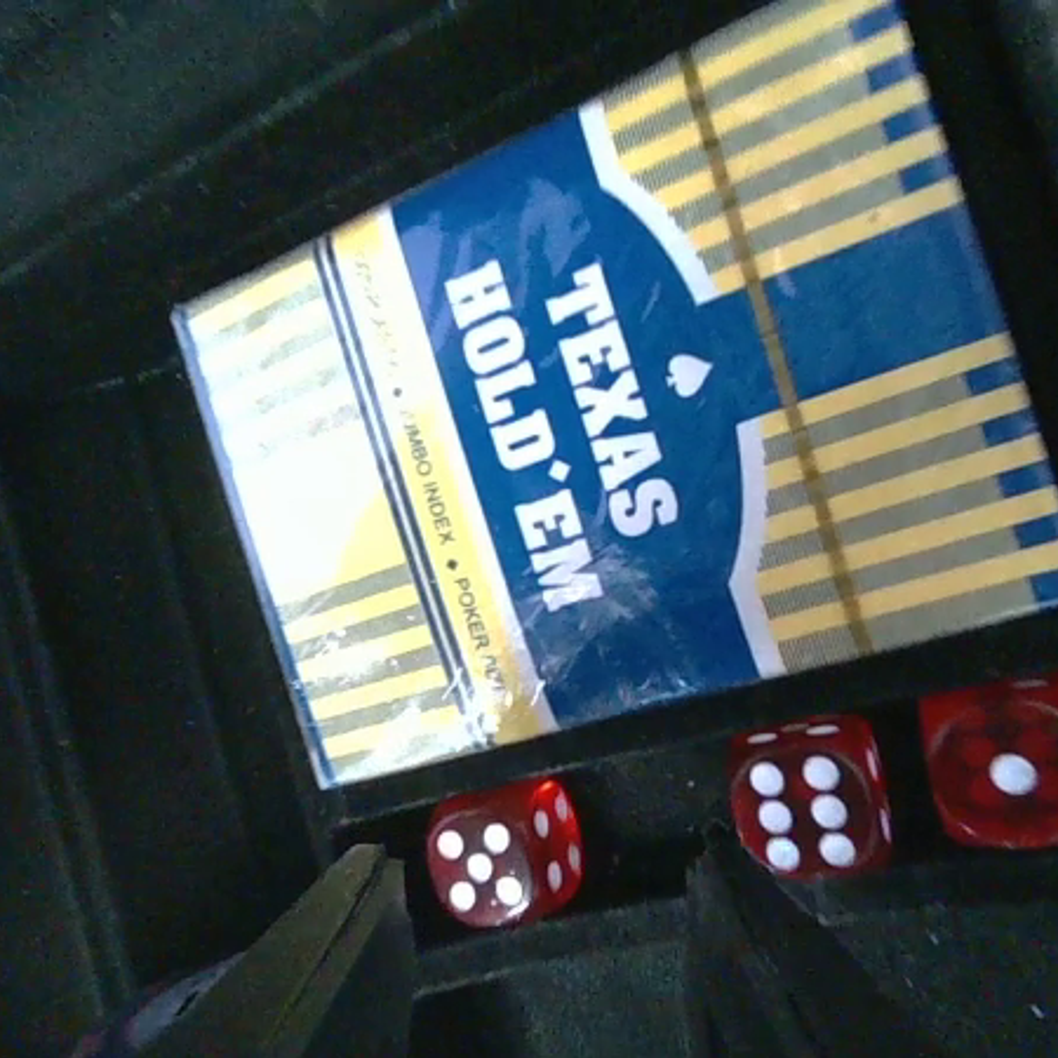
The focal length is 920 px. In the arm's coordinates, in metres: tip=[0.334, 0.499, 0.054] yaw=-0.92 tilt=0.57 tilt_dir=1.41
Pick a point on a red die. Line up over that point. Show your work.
Red die: pixel (1016, 777)
Where the gripper would land: (645, 802)
Error right in the image ≈ 0.044 m
Error up in the image ≈ 0.013 m
Image right, in the arm's axes = (cos(yaw), sin(yaw)) = (cos(-0.92), sin(-0.92)) = (0.606, -0.796)
Image up, in the arm's axes = (-sin(yaw), cos(yaw)) = (0.796, 0.606)
Move = error right × image right + error up × image up = 0.044 × (0.606, -0.796) + 0.013 × (0.796, 0.606) = (0.037, -0.027) m
Target = tip + move = (0.334, 0.499) + (0.037, -0.027) = (0.371, 0.472) m
Length of the move = √(0.037² + (-0.027)²) = 0.046 m
Lined up already (within 0.02 m)? 0.046 ≥ 0.02, so no
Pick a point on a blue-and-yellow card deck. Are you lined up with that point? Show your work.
Blue-and-yellow card deck: pixel (640, 417)
Where the gripper would land: (645, 802)
Error right in the image ≈ 0.008 m
Error up in the image ≈ 0.050 m
Image right, in the arm's axes = (cos(yaw), sin(yaw)) = (cos(-0.92), sin(-0.92)) = (0.606, -0.796)
Image up, in the arm's axes = (-sin(yaw), cos(yaw)) = (0.796, 0.606)
Move = error right × image right + error up × image up = 0.008 × (0.606, -0.796) + 0.050 × (0.796, 0.606) = (0.045, 0.024) m
Target = tip + move = (0.334, 0.499) + (0.045, 0.024) = (0.379, 0.523) m
Length of the move = √(0.045² + 0.024²) = 0.051 m
Lined up (within 0.02 m)? 0.051 ≥ 0.02, so no
